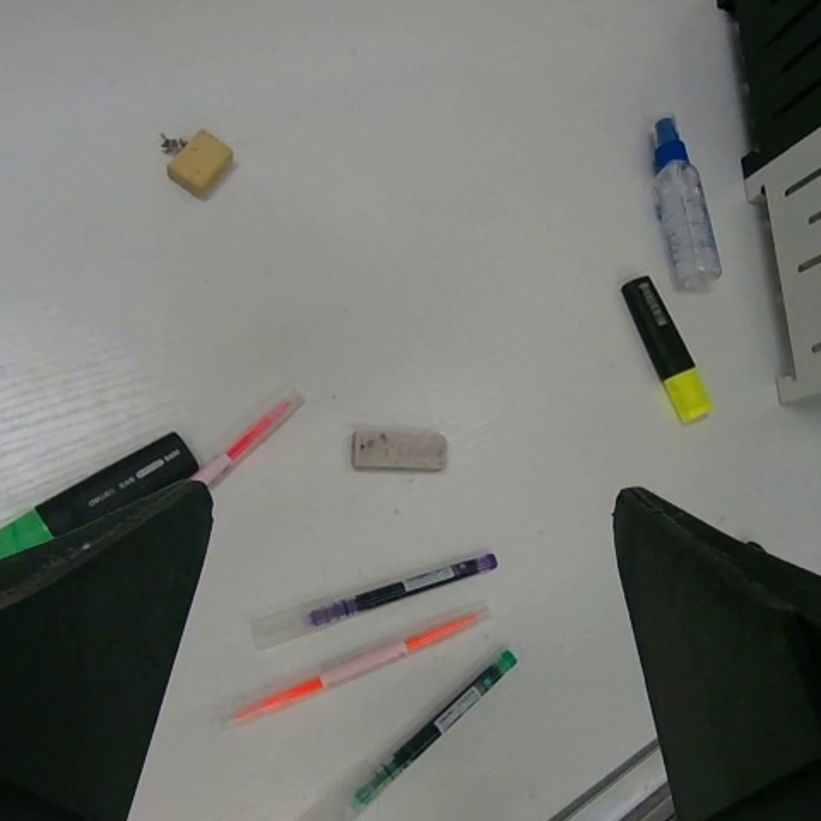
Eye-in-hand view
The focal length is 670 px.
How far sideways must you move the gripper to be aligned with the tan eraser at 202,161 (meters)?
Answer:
Left 0.125 m
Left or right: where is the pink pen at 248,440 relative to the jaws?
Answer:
Left
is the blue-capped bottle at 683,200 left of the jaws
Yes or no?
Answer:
No
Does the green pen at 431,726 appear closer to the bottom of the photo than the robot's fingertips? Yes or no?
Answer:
Yes
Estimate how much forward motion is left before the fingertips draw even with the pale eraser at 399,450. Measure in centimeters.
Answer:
About 14.5 cm
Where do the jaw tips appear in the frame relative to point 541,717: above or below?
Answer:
Above
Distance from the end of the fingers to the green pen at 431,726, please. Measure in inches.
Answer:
About 9.9 in
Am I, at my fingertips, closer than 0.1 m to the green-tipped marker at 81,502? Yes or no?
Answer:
No
